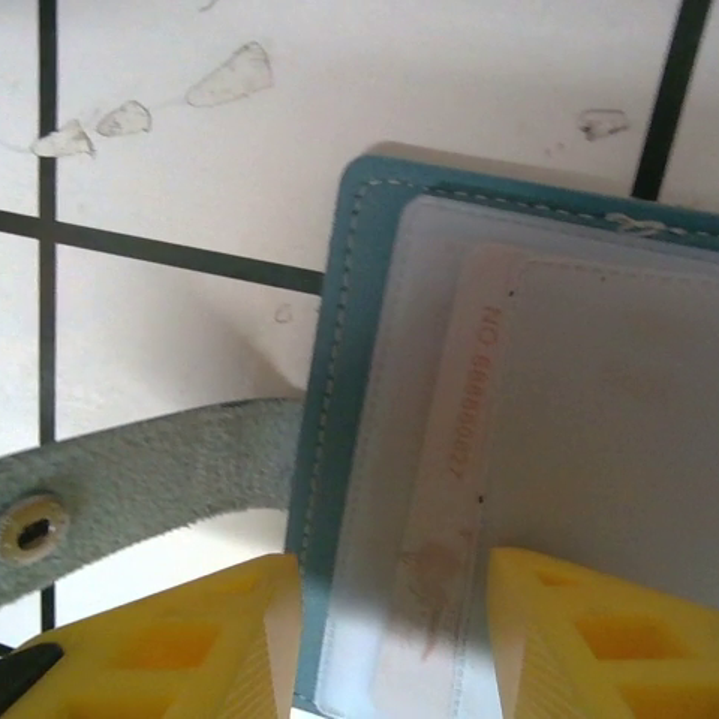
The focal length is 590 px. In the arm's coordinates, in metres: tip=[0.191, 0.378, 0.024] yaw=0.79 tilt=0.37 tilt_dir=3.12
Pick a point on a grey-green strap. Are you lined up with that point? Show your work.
Grey-green strap: pixel (128, 487)
Going straight down, the gripper lands at: (402, 567)
Offset right in the picture ≈ -0.037 m
Offset up in the picture ≈ 0.019 m
Picture right, in the arm's axes = (cos(yaw), sin(yaw)) = (cos(0.79), sin(0.79)) = (0.704, 0.710)
Picture up, in the arm's axes = (-sin(yaw), cos(yaw)) = (-0.710, 0.704)
Move = offset right * picture right + offset up * picture up = -0.037 * (0.704, 0.710) + 0.019 * (-0.710, 0.704) = (-0.040, -0.013) m
New position = tip + move = (0.191, 0.378) + (-0.040, -0.013) = (0.151, 0.365) m
Length of the move = sqrt((-0.040)^2 + (-0.013)^2) = 0.042 m
Lined up (within 0.02 m)? 0.042 >= 0.02, so no
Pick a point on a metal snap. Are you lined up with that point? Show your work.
Metal snap: pixel (30, 529)
Going straight down, the gripper lands at: (402, 567)
Offset right in the picture ≈ -0.041 m
Offset up in the picture ≈ 0.019 m
Picture right, in the arm's axes = (cos(yaw), sin(yaw)) = (cos(0.79), sin(0.79)) = (0.704, 0.710)
Picture up, in the arm's axes = (-sin(yaw), cos(yaw)) = (-0.710, 0.704)
Move = offset right * picture right + offset up * picture up = -0.041 * (0.704, 0.710) + 0.019 * (-0.710, 0.704) = (-0.042, -0.016) m
New position = tip + move = (0.191, 0.378) + (-0.042, -0.016) = (0.149, 0.362) m
Length of the move = sqrt((-0.042)^2 + (-0.016)^2) = 0.045 m
Lined up (within 0.02 m)? 0.045 >= 0.02, so no
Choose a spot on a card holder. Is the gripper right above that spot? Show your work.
Card holder: pixel (352, 300)
Going straight down, the gripper lands at: (402, 567)
Offset right in the picture ≈ -0.008 m
Offset up in the picture ≈ 0.045 m
Picture right, in the arm's axes = (cos(yaw), sin(yaw)) = (cos(0.79), sin(0.79)) = (0.704, 0.710)
Picture up, in the arm's axes = (-sin(yaw), cos(yaw)) = (-0.710, 0.704)
Move = offset right * picture right + offset up * picture up = -0.008 * (0.704, 0.710) + 0.045 * (-0.710, 0.704) = (-0.038, 0.026) m
New position = tip + move = (0.191, 0.378) + (-0.038, 0.026) = (0.153, 0.404) m
Length of the move = sqrt((-0.038)^2 + 0.026^2) = 0.046 m
Lined up (within 0.02 m)? 0.046 >= 0.02, so no
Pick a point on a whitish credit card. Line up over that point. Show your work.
Whitish credit card: pixel (652, 420)
Going straight down, the gripper lands at: (402, 567)
Offset right in the picture ≈ 0.036 m
Offset up in the picture ≈ 0.027 m
Picture right, in the arm's axes = (cos(yaw), sin(yaw)) = (cos(0.79), sin(0.79)) = (0.704, 0.710)
Picture up, in the arm's axes = (-sin(yaw), cos(yaw)) = (-0.710, 0.704)
Move = offset right * picture right + offset up * picture up = 0.036 * (0.704, 0.710) + 0.027 * (-0.710, 0.704) = (0.006, 0.045) m
New position = tip + move = (0.191, 0.378) + (0.006, 0.045) = (0.197, 0.423) m
Length of the move = sqrt(0.006^2 + 0.045^2) = 0.045 m
Lined up before the move (within 0.02 m)? 0.045 >= 0.02, so no
